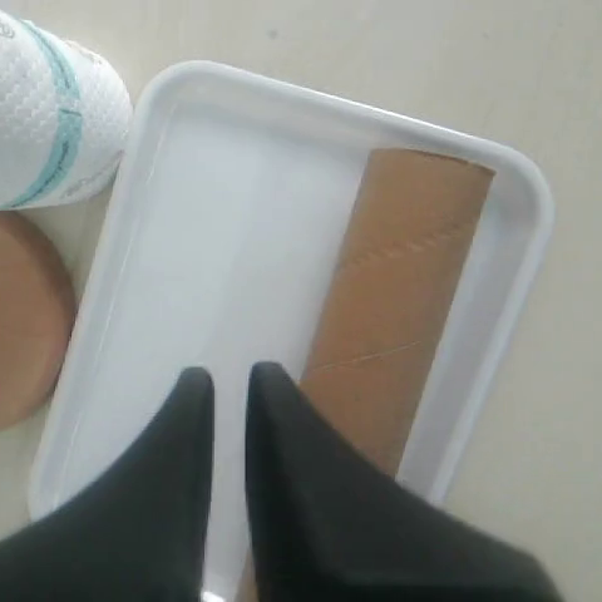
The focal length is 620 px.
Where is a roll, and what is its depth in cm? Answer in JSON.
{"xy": [420, 201], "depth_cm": 22.1}
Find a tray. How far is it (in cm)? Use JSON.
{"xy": [241, 168], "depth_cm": 29.7}
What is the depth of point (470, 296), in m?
0.282
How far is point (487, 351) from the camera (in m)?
0.281
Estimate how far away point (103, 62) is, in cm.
29.5
